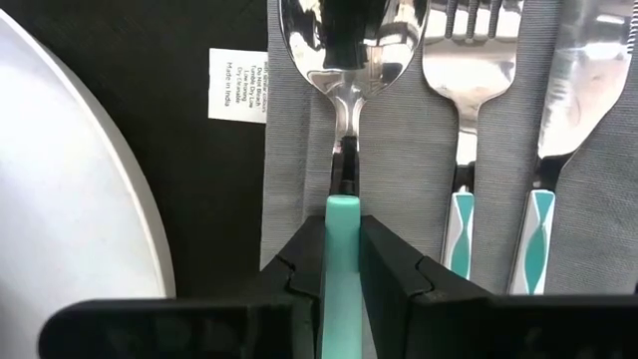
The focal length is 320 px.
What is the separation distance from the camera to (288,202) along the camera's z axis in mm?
118

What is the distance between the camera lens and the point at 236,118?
121 millimetres

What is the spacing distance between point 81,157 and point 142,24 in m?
0.056

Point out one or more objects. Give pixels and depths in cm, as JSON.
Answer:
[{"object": "grey napkin", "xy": [399, 150], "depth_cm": 10.9}, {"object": "teal-handled spoon", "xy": [344, 60], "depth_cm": 9.8}]

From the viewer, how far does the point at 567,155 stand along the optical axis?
102 millimetres

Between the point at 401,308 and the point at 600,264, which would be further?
the point at 600,264

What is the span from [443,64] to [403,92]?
0.015m

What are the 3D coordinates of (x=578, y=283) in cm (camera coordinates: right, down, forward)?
(8.8, 3.5, 10.8)

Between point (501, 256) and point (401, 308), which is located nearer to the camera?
point (401, 308)

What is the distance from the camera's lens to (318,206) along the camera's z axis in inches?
4.50

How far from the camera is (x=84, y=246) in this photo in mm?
132

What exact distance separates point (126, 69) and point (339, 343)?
0.125m

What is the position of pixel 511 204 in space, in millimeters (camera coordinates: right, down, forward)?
(65, 9, 107)

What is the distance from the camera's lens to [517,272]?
10.9cm

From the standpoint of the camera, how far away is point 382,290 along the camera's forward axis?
0.262 ft

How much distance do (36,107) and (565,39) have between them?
0.603 ft

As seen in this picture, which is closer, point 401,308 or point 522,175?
point 401,308

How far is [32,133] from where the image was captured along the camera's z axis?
0.125 meters
